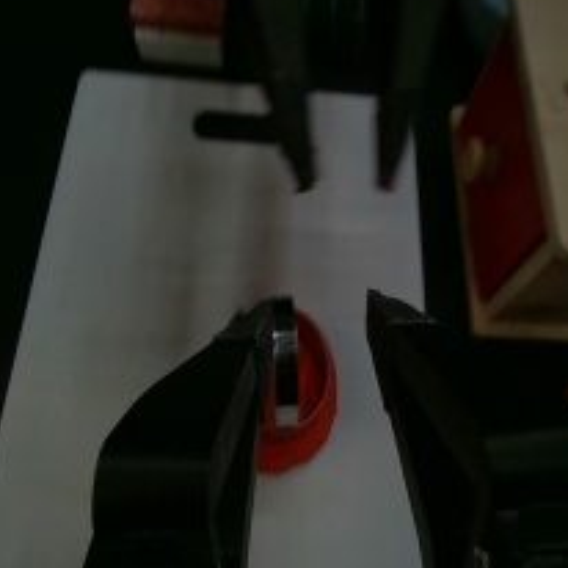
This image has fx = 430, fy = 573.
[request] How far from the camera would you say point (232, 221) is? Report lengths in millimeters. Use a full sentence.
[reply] From the lens, point (232, 221) is about 333 mm away.
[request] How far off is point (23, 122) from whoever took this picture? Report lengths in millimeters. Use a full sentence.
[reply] Looking through the camera, point (23, 122) is about 361 mm away.
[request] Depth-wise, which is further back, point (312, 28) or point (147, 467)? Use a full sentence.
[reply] Between point (312, 28) and point (147, 467), the one lying at greater depth is point (312, 28).
